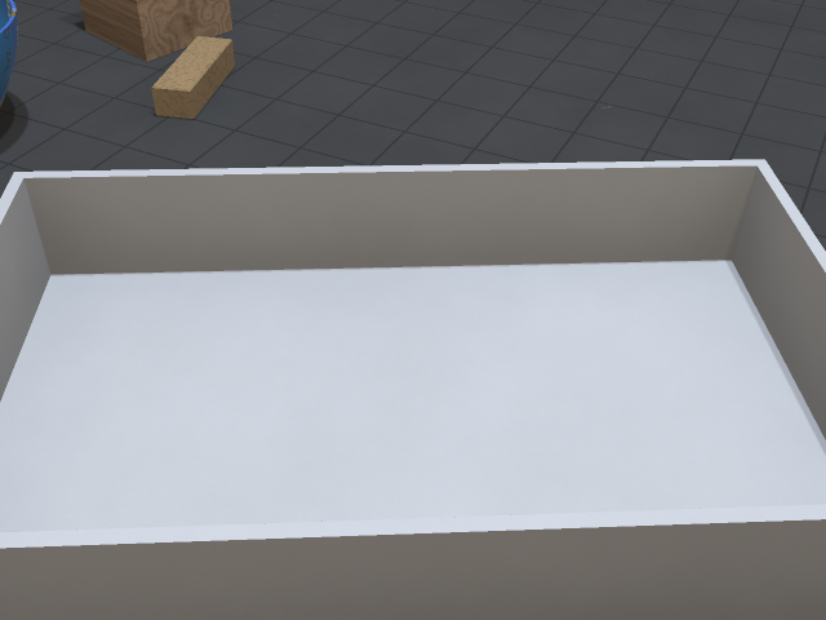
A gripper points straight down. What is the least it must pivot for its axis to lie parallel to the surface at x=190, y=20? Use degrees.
0
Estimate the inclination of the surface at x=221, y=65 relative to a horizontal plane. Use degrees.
89
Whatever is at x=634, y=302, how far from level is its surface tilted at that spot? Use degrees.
0
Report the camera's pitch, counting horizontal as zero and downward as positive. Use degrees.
39
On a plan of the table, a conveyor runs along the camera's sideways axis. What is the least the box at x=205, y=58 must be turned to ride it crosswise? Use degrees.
10
